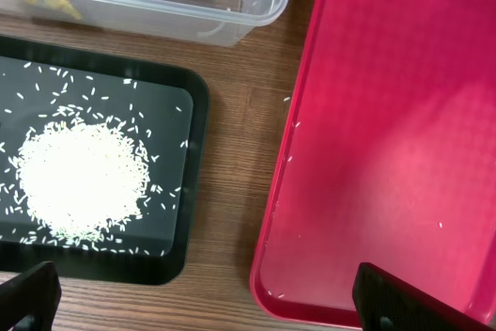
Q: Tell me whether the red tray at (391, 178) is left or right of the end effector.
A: Should be right.
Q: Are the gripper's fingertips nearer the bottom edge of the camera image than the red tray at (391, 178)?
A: Yes.
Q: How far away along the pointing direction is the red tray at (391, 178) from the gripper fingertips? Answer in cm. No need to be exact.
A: The red tray at (391, 178): 22 cm.
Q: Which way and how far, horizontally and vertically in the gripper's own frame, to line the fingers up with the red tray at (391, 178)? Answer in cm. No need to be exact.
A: Go 20 cm right and 8 cm down.
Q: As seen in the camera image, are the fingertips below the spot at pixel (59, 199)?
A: Yes.
